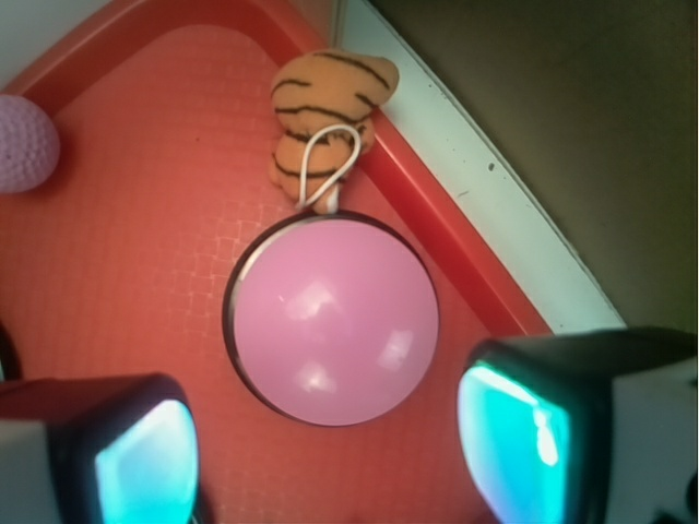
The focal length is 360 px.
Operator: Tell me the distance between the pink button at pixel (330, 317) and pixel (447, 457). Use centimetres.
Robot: 9.6
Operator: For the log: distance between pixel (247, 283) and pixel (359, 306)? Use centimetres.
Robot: 3.9
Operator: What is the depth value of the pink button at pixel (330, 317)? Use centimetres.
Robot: 12.0
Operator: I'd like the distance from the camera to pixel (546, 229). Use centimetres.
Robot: 17.4
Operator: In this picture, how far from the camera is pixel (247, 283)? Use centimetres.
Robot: 12.2
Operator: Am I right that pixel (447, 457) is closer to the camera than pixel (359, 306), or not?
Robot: No
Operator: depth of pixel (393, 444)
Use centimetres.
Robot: 15.8
